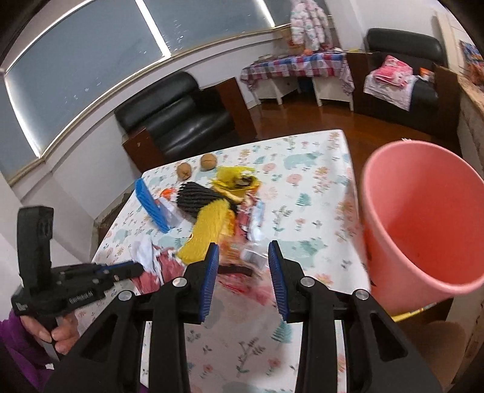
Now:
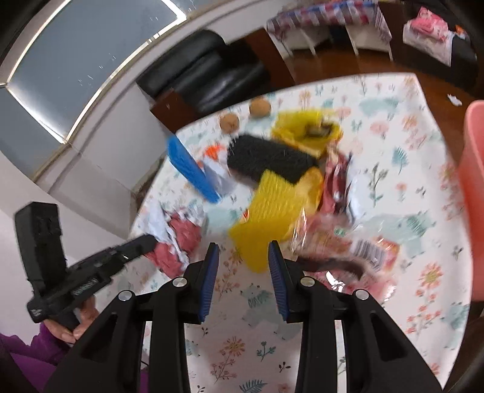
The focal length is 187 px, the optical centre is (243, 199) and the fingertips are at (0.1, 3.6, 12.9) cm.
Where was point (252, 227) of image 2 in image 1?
[190, 250]
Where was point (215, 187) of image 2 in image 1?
[167, 221]
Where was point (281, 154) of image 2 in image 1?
[212, 198]
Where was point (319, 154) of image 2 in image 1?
[239, 198]
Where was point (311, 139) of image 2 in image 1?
[237, 188]
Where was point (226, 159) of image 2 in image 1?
[176, 200]
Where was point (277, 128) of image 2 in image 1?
[216, 178]
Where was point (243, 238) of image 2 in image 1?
[185, 259]
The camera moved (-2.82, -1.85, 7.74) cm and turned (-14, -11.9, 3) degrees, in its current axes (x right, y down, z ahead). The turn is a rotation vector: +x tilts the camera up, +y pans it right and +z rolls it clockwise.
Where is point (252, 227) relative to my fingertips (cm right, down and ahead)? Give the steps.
Same point in image 1: (190, 250)
Lens distortion: too large to triangulate
Depth ~ 16.0 cm
Right of the camera = (x - centre x) * depth / focal length = (252 - 243) * 16.0 / 187 = 0.8 cm
Down from the camera = (y - centre y) * depth / focal length = (227 - 199) * 16.0 / 187 = 2.4 cm
Offset = (right, down, depth) - fingertips = (0.8, 2.4, 16.0) - (0.1, 3.6, 12.9) = (0.7, -1.2, 3.1) cm
Between the fingers? no
